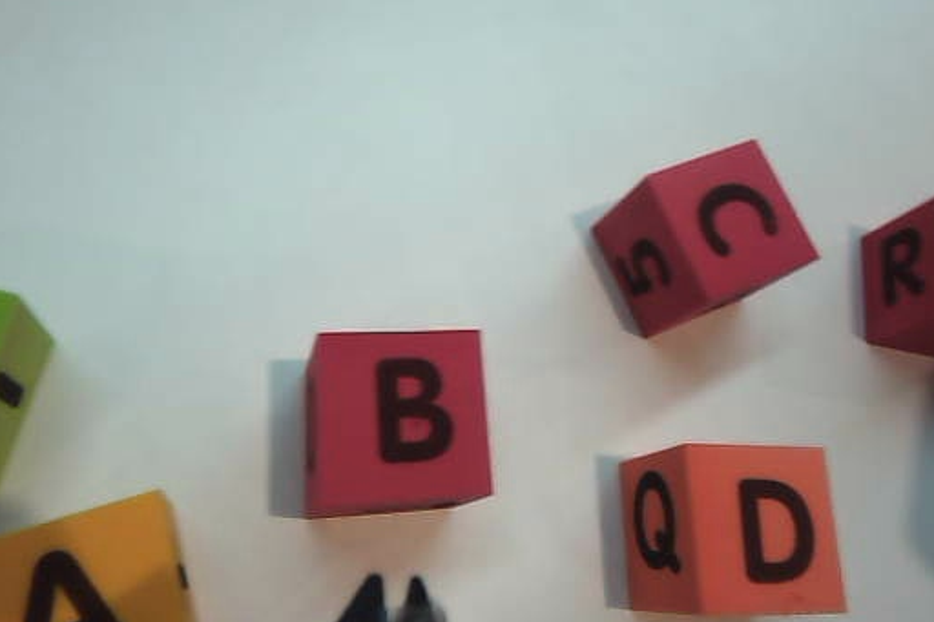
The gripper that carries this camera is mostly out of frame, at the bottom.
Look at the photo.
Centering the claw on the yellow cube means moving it 8.9 cm left and 9.2 cm down.
